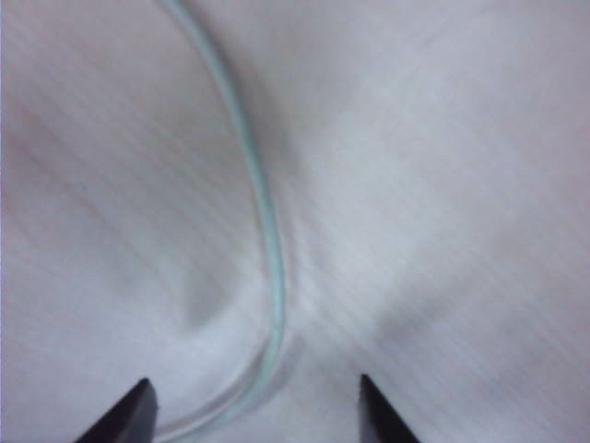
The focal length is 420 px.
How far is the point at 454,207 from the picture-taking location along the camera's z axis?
3.96 inches

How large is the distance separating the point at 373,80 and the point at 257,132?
2.8cm

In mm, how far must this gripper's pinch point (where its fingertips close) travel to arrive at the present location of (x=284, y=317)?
21

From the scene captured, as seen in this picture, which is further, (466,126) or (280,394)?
(280,394)

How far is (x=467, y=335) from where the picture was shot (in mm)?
114

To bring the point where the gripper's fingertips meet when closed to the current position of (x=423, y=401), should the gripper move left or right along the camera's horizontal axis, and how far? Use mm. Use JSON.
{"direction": "right", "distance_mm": 45}

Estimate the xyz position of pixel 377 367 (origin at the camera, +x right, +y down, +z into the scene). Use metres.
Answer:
(0.022, 0.042, 0.119)

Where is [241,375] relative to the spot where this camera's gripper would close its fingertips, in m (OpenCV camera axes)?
(-0.008, 0.007, 0.025)

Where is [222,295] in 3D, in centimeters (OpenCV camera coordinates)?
(-2.1, 2.0, 11.2)

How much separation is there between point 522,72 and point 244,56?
2.33 inches

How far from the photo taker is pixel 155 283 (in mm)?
111

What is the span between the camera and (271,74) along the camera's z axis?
0.091 meters

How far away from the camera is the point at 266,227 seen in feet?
0.342

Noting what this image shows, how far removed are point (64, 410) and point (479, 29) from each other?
0.152 metres

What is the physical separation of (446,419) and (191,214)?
0.095m

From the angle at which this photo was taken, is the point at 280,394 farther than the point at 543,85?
Yes

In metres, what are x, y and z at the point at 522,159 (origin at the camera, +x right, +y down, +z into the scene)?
(0.051, -0.014, 0.096)

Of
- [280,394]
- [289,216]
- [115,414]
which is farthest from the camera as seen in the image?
[280,394]

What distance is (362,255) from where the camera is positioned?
0.106 m

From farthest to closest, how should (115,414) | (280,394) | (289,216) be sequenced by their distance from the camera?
(280,394) → (289,216) → (115,414)

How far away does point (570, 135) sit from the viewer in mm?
94

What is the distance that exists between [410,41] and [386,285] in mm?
58

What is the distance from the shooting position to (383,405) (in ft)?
0.281

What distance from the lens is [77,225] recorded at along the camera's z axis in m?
0.106

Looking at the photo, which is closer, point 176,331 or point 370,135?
point 370,135

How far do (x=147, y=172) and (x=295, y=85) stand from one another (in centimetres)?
4.0

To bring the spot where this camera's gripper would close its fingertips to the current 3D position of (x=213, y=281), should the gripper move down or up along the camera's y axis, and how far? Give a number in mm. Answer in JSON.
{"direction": "up", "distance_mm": 21}
